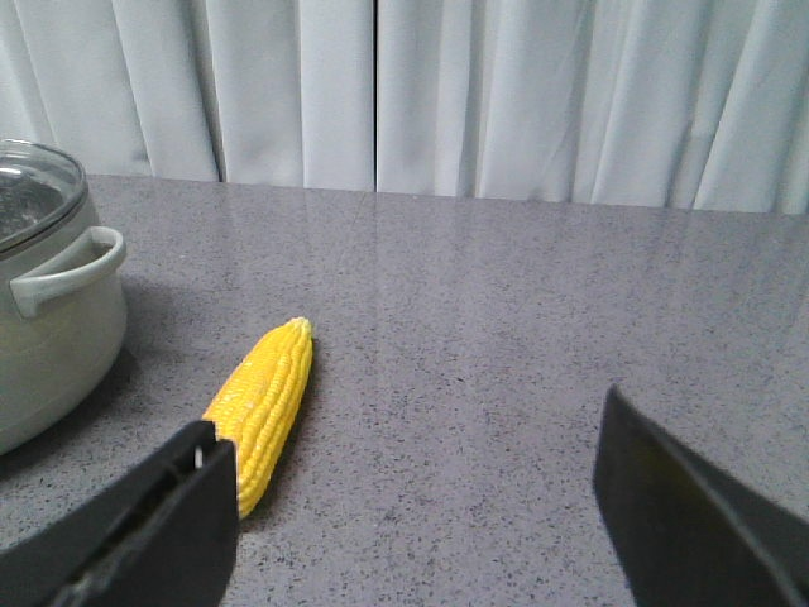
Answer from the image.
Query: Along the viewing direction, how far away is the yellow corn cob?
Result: 369 mm.
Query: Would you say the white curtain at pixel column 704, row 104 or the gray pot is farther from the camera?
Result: The white curtain.
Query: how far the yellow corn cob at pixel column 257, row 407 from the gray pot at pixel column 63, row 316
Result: 127 mm.
